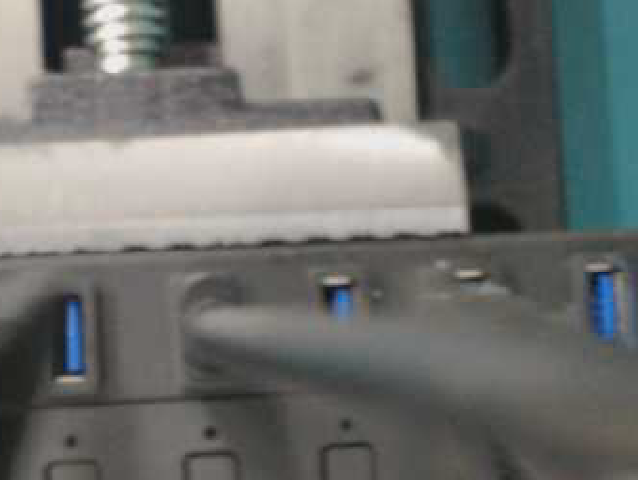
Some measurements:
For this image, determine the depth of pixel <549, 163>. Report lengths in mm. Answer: 242 mm
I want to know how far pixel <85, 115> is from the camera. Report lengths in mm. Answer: 192 mm
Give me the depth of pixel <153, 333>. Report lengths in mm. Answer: 184 mm
